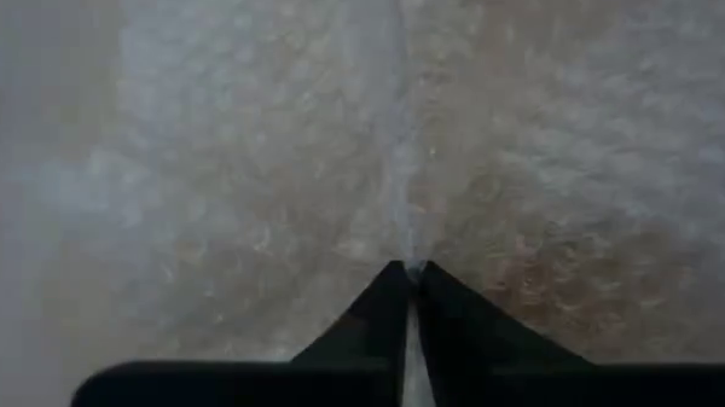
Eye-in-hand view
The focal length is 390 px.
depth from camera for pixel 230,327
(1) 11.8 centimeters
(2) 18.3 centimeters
1
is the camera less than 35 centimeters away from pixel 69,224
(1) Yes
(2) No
1
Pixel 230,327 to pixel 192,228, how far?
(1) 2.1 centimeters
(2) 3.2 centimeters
2
